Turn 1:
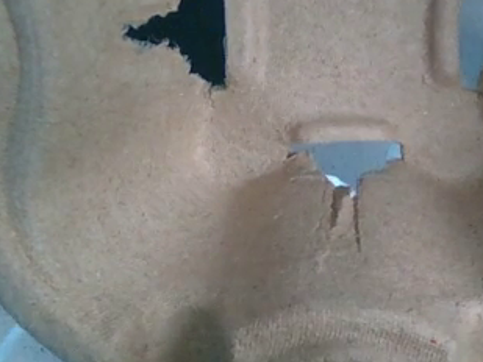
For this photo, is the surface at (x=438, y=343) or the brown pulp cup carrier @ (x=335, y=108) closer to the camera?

surface at (x=438, y=343)

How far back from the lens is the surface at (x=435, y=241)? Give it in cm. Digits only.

9.3

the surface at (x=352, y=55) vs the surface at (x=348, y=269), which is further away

surface at (x=352, y=55)

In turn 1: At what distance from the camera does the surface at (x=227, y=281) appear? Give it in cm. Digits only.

9.4

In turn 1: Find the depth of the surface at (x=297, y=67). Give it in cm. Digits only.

11.3

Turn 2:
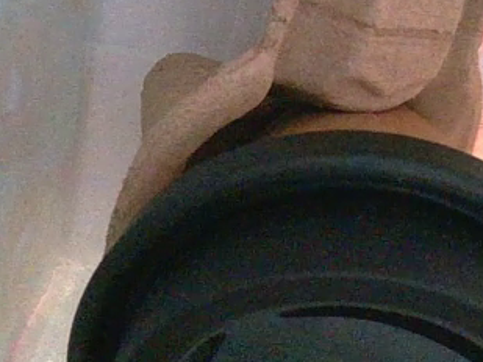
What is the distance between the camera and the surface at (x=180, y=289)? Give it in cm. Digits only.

7.3

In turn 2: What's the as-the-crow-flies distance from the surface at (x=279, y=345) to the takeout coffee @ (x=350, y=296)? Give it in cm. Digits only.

1.1

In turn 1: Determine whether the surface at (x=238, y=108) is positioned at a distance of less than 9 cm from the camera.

No

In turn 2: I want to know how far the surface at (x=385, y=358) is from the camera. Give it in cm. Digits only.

6.9

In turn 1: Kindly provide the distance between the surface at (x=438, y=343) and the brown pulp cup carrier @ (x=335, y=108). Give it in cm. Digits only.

5.0

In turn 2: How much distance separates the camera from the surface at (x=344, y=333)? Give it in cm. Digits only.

6.8

